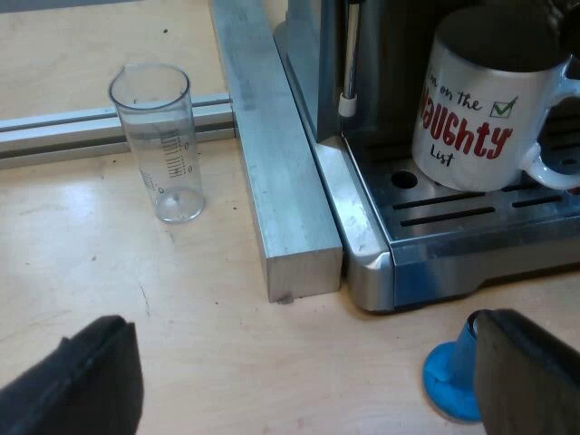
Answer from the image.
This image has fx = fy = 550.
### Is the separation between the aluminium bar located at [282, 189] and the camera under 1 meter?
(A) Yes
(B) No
A

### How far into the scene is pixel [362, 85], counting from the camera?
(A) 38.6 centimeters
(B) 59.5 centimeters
A

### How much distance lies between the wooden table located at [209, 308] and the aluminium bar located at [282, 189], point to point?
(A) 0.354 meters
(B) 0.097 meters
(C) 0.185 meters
B

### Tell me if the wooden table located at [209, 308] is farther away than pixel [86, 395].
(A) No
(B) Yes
B

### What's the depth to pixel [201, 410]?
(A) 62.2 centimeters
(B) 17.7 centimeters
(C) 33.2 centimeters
C

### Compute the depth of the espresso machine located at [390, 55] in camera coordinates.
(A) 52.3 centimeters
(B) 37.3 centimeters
B

